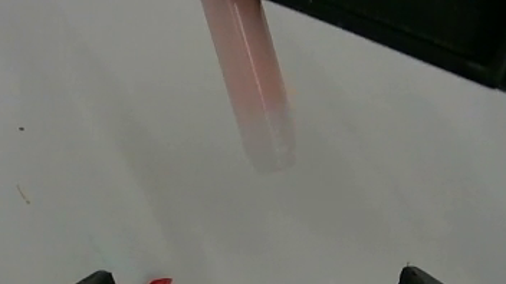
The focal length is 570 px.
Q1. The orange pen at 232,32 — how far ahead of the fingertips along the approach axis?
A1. 1.8in

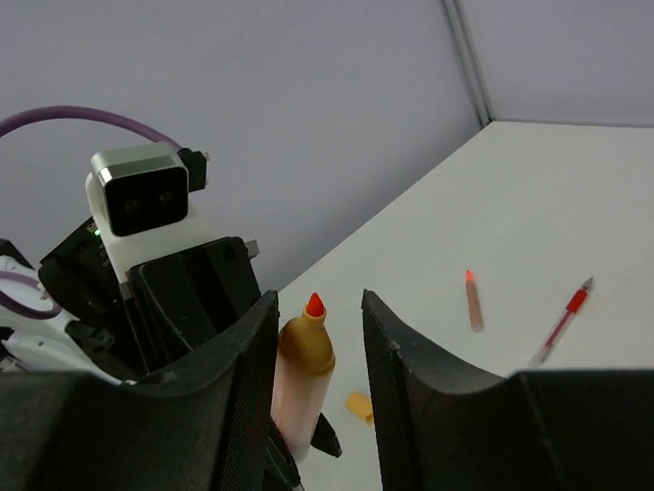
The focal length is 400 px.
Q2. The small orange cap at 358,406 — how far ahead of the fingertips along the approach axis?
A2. 3.1in

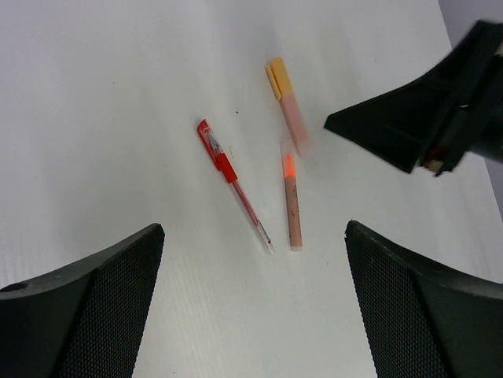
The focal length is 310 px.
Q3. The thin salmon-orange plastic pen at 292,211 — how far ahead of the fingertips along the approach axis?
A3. 4.5in

